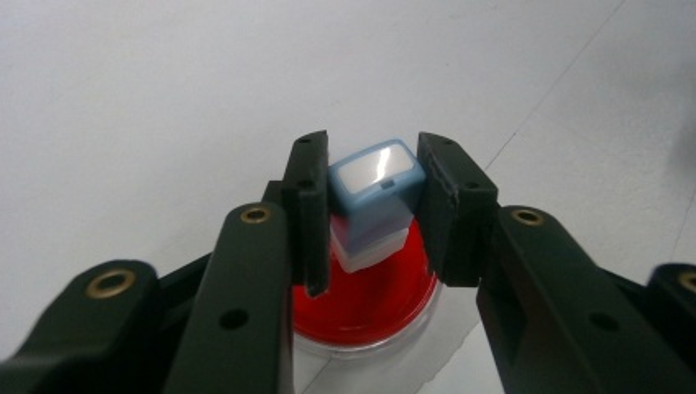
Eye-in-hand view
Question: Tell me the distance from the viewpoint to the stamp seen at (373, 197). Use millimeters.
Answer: Looks like 89 millimeters.

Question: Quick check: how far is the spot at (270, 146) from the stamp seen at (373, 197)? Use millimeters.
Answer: Roughly 106 millimeters in a straight line.

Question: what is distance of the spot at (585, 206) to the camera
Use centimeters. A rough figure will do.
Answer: Estimated at 18 centimeters.

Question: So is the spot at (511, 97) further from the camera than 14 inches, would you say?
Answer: No

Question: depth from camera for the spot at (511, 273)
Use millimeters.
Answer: Maybe 65 millimeters.

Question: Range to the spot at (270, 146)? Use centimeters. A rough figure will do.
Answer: About 18 centimeters from the camera.

